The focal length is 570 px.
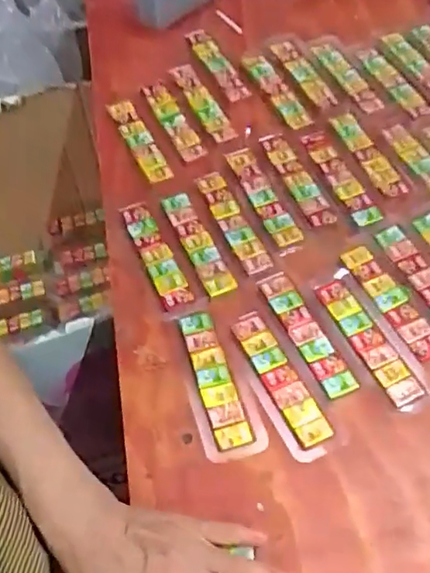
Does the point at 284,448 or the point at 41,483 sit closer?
the point at 41,483

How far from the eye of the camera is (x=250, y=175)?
560 mm

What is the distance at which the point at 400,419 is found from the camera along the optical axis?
0.409 m

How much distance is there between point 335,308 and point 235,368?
0.316 ft

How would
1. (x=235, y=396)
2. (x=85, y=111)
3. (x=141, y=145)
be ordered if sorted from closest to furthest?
1. (x=235, y=396)
2. (x=141, y=145)
3. (x=85, y=111)

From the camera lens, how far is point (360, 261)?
49.3 centimetres

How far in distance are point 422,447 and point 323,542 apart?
10.3 centimetres

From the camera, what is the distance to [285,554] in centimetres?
35.3

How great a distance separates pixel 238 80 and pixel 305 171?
14.2cm

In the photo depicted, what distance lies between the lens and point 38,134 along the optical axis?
0.842m

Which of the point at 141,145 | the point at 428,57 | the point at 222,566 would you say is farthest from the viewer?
the point at 428,57

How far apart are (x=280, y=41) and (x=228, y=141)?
16.1 centimetres

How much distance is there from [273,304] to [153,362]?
10.9cm

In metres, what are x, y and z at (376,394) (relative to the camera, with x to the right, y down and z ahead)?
(0.122, 0.083, 0.420)

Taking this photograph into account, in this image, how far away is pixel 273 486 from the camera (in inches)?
14.97

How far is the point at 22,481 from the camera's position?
0.346 meters

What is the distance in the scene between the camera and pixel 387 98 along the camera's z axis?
62.4 cm

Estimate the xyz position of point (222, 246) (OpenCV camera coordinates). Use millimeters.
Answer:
(7, -32, 510)

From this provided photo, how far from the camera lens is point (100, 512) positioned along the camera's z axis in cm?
34.4

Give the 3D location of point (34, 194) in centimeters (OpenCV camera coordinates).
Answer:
(-27.1, -13.1, 90.0)

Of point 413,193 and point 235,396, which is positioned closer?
point 235,396

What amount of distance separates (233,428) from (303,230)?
20.1cm
